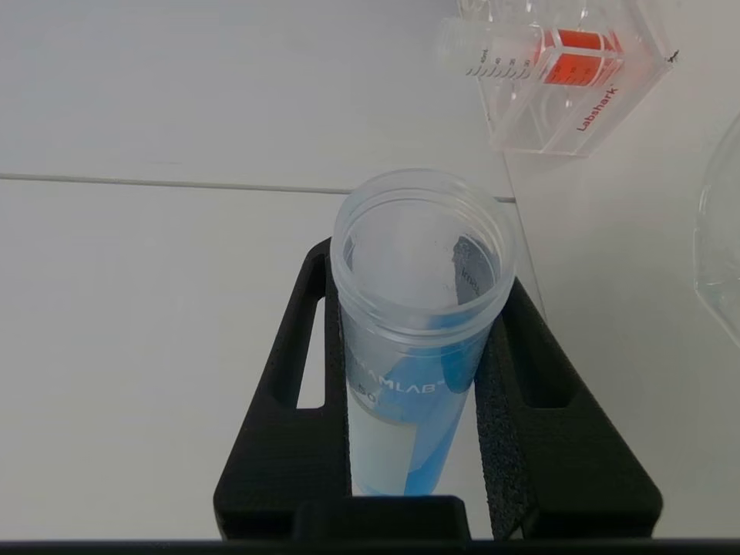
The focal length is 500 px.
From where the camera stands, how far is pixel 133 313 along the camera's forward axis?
1.138 feet

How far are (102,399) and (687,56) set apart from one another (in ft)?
1.361

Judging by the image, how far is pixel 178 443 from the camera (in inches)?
12.45

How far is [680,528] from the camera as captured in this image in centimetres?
29.4

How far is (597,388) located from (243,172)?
1.068ft

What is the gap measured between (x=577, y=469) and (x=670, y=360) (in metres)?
0.280

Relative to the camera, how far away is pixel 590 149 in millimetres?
350

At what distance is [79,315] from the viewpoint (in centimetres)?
33.8

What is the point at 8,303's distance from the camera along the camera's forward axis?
33.1cm

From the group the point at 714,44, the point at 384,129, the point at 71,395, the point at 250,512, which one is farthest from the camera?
the point at 384,129

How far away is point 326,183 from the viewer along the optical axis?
16.73 inches

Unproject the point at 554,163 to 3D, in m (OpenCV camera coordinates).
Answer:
(0.149, -0.093, 0.403)

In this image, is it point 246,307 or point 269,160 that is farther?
point 269,160

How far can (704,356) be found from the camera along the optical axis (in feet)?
0.910

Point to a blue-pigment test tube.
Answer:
(412,324)

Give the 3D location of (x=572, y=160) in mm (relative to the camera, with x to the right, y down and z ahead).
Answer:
(155, -90, 382)

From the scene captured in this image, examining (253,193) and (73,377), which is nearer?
(73,377)

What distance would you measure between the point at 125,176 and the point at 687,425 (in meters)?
0.423
